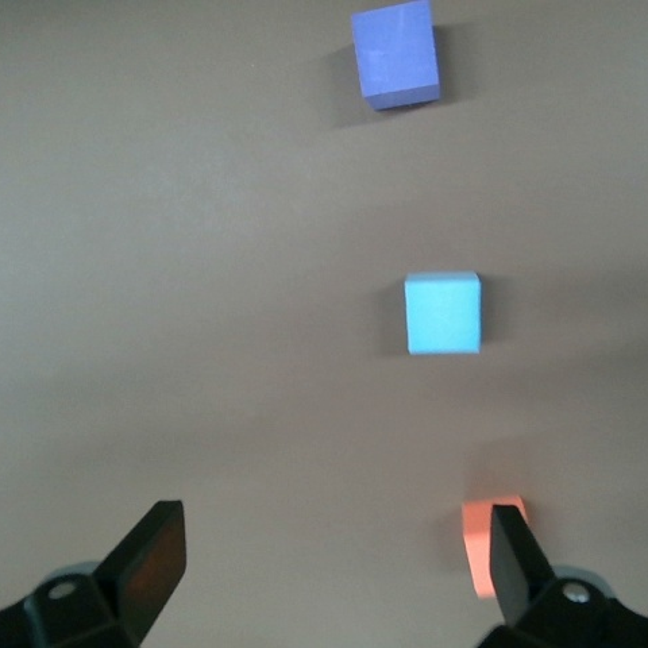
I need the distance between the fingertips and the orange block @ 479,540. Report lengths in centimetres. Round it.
36
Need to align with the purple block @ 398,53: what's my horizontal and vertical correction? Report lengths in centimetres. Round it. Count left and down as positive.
[-3, -24]
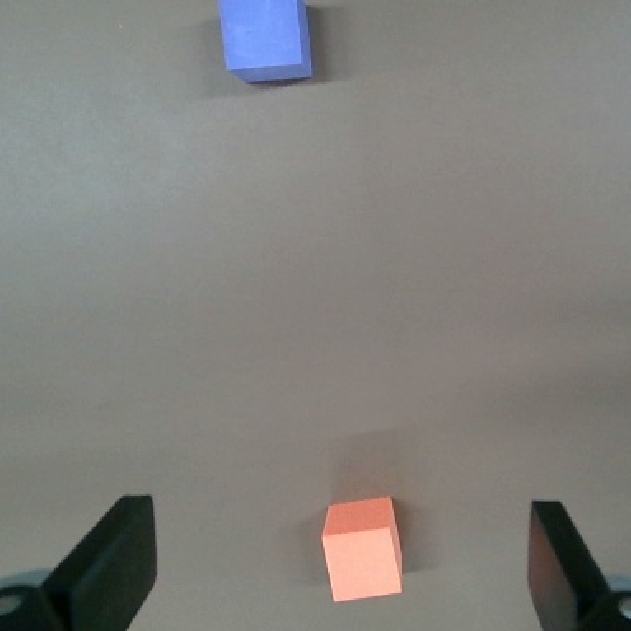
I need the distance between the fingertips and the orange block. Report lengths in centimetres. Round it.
42
